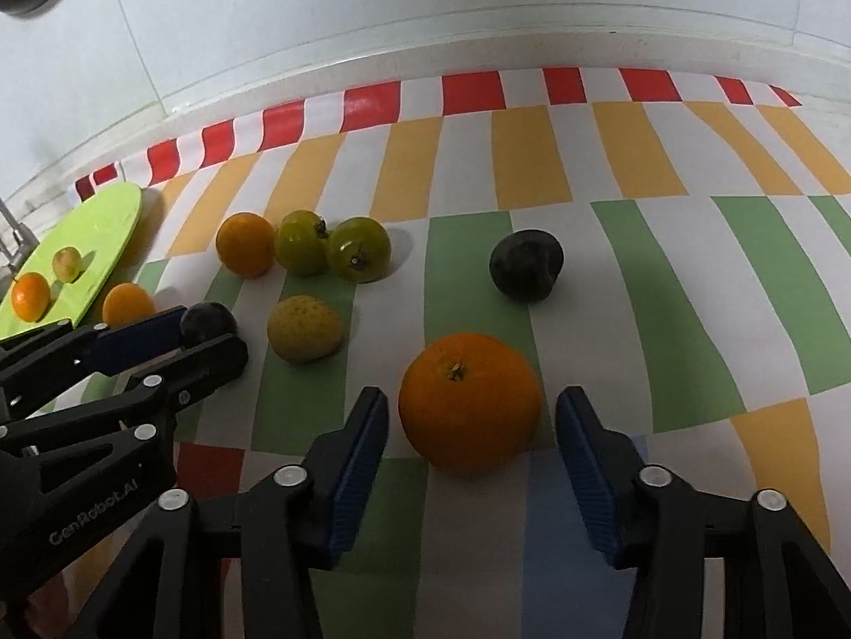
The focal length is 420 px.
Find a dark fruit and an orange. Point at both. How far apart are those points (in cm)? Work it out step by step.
Dark fruit: pixel (527, 260), depth ≈ 14.8 cm
Orange: pixel (471, 397), depth ≈ 10.5 cm
Offset in the image plane ≈ 4.3 cm
Depth offset = 14.8 − 10.5 = 4.3 cm
Straight-line distance = √(offset in the image plane² + depth offset²) = √(4.3² + 4.3²) = 6.1 cm
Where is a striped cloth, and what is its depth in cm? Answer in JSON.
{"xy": [748, 309], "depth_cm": 14.6}
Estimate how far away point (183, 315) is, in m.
0.15
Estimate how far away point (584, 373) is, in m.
0.14
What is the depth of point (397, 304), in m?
0.17
